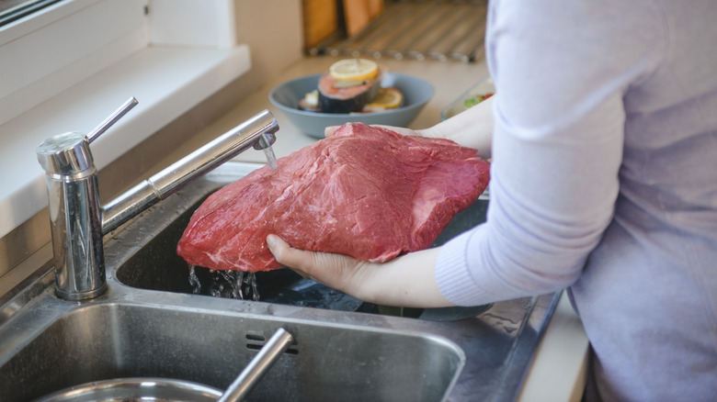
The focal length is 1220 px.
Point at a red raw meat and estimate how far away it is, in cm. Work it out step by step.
Pixel: (337, 200)
Edge pixels: (183, 236), (486, 167)
Apparent span = sqrt((486 - 183)^2 + (236 - 167)^2) = 311 px
True span: about 32.9 cm
Depth = focal length * true span / apparent span = 1220 * 32.9 / 311 = 129.1 cm
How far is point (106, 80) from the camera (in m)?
1.63
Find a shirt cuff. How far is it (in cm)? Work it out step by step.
Pixel: (459, 272)
Edge pixels: (454, 238), (463, 305)
Apparent span = sqrt((463 - 454)^2 + (305 - 238)^2) = 68 px
True span: about 6.6 cm
Depth = focal length * true span / apparent span = 1220 * 6.6 / 68 = 118.4 cm
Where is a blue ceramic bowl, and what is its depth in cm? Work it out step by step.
Pixel: (323, 120)
Edge pixels: (275, 106), (429, 98)
Apparent span = sqrt((429 - 275)^2 + (106 - 98)^2) = 154 px
True span: about 21.6 cm
Depth = focal length * true span / apparent span = 1220 * 21.6 / 154 = 171.1 cm
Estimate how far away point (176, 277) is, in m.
1.41
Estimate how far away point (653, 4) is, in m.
1.04
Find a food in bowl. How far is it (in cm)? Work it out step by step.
Pixel: (351, 90)
Edge pixels: (299, 101), (399, 90)
Apparent span = sqrt((399 - 299)^2 + (101 - 90)^2) = 101 px
True span: about 13.8 cm
Depth = focal length * true span / apparent span = 1220 * 13.8 / 101 = 166.7 cm
